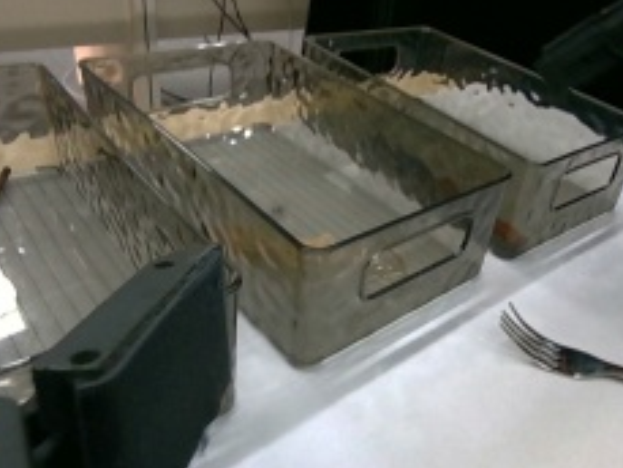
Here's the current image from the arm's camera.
Input: Compute the depth of point [452, 379] in camera coordinates.
[1] 0.145 metres
[2] 0.303 metres
Output: 2
Input: dist point [93, 88] to point [452, 379]?
[1] 0.102 metres
[2] 0.172 metres
[3] 0.293 metres
[4] 0.060 metres
Output: 3
Input: How far into the scene is point [93, 88], counting from the camera?
[1] 0.614 metres
[2] 0.409 metres
Output: 2
Input: Depth of point [417, 118] from the viewer?
[1] 0.194 metres
[2] 0.393 metres
Output: 2
